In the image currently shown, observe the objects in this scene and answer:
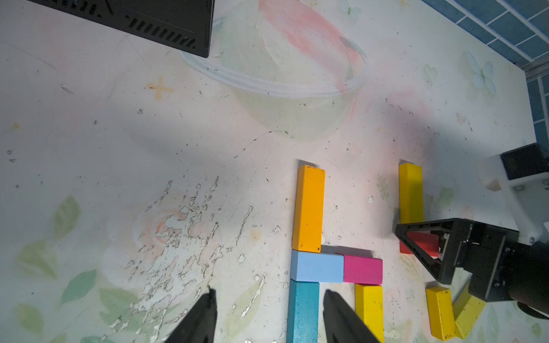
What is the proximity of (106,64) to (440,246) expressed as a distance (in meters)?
0.400

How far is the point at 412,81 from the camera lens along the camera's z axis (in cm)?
35.2

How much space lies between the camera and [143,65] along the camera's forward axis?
0.196 m

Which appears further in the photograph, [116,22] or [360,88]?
[360,88]

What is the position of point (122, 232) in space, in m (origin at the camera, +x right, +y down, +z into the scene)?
(-0.132, 0.050, 0.166)

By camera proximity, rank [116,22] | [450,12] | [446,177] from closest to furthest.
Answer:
[116,22] < [446,177] < [450,12]

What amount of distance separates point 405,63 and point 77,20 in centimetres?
44.6

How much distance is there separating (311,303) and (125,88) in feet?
0.890

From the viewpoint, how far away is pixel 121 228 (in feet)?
0.545

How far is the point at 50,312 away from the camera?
0.141m

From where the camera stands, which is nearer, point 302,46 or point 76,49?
point 76,49

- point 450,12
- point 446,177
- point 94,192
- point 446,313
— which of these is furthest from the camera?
point 450,12

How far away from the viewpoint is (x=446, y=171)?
0.344 meters

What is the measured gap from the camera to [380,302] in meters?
0.231

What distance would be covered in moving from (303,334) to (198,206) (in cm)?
16.1

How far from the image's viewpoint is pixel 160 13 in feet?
0.578

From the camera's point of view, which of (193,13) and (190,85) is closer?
(193,13)

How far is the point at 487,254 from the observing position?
0.577 ft

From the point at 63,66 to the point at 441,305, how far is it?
49.8 centimetres

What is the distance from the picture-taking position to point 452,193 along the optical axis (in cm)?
34.0

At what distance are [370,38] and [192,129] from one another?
0.316 m

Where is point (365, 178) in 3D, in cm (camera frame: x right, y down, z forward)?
(12.6, 1.0, 27.4)

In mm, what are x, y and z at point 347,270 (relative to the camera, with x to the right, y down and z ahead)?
(83, 106, 222)
